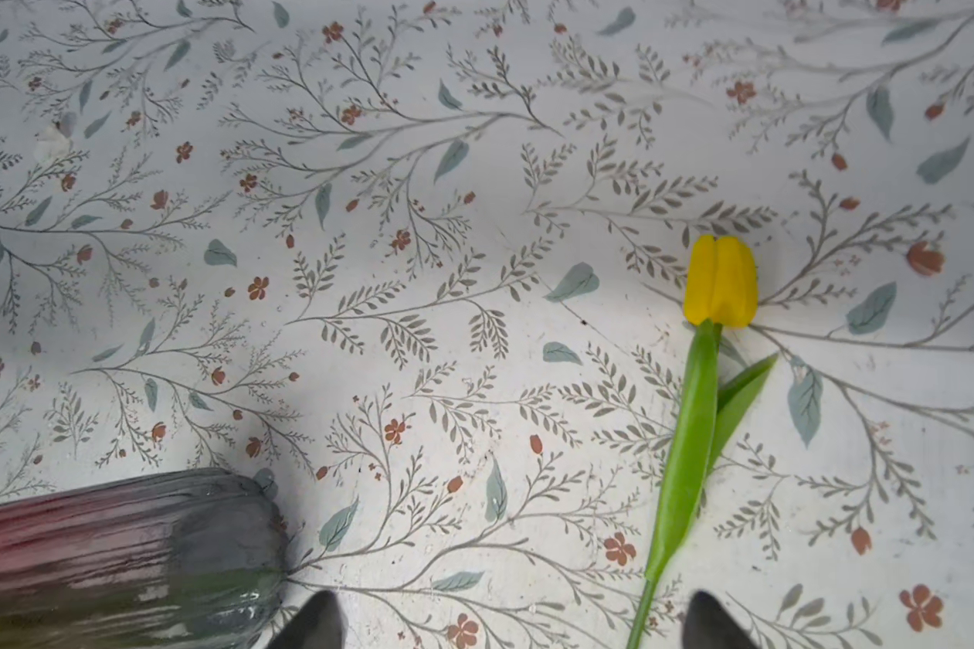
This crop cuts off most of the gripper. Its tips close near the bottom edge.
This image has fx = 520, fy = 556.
<question>In which direction and by how much should the end effector translate sideways to align with the orange-tinged yellow flower near (722, 265)? Tell me briefly.</question>
<answer>Probably 0.092 meters to the right.</answer>
<question>Lateral shift needed to align the end effector with the vase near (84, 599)? Tell me briefly.</question>
<answer>Looks like 0.168 meters to the left.</answer>
<question>Distance from the jaw tips to the orange-tinged yellow flower near (722, 265) along the approach axis? Tell me briefly.</question>
<answer>0.162 meters in the pointing direction.</answer>
<question>Does the TCP fall short of the vase after 0.1 meters along its heading?</question>
<answer>nope</answer>
<question>In the tool frame, what's the up-or-down component of the offset to the orange-tinged yellow flower near (722, 265) from the tool axis? Tell me briefly.</question>
<answer>Around 0.005 meters up, I think.</answer>
